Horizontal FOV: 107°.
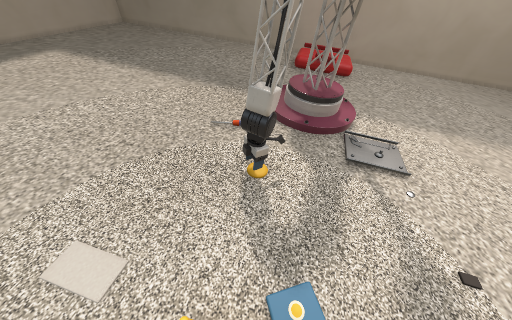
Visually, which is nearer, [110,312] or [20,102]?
[110,312]

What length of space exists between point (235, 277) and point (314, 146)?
68.8 centimetres

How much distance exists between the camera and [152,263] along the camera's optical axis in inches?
20.66

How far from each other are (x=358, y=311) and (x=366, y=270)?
0.115 meters

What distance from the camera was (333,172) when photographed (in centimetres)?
84.0

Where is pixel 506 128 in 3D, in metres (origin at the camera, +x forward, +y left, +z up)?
(1.284, -1.706, 0.215)

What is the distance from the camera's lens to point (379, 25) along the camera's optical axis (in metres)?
1.801

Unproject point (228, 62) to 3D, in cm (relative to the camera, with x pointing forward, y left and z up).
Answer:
(172.6, 25.2, 89.3)

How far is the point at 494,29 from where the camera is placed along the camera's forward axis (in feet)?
5.300

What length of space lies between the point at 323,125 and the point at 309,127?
0.261 feet

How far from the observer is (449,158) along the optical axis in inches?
38.89

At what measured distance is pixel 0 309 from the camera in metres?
0.432

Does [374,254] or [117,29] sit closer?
[374,254]

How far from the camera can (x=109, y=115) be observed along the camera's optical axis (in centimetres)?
99.4

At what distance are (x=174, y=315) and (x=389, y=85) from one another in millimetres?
2109

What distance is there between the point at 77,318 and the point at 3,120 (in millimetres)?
1064

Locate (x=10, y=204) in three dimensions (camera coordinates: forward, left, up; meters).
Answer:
(0.608, 0.792, -0.144)

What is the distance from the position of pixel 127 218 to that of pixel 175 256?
0.215m

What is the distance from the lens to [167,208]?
2.121 ft

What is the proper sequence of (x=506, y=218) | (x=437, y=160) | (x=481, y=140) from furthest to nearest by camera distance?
(x=481, y=140), (x=437, y=160), (x=506, y=218)

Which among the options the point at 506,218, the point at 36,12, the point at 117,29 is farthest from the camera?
the point at 117,29

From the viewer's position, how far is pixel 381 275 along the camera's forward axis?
0.555 m

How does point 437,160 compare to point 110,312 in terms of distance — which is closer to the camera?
point 110,312
